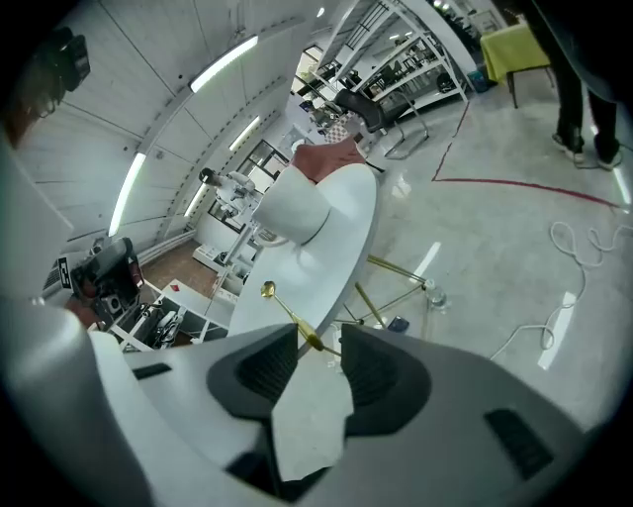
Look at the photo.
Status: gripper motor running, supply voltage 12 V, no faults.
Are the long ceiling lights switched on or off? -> The long ceiling lights are switched on.
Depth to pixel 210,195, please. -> 432.7 cm.
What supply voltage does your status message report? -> The status message reports a supply voltage of 12 V.
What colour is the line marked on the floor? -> The line on the floor is red.
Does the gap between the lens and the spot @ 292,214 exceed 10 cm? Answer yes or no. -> Yes.
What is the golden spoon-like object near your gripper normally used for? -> A spoon is normally used for scooping, stirring or eating food.
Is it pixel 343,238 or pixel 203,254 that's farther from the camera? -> Pixel 203,254.
